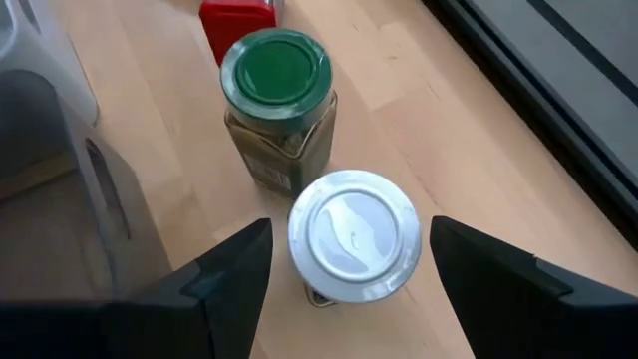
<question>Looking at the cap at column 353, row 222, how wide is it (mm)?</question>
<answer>46</answer>
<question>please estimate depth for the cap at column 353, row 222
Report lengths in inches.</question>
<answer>4.6</answer>
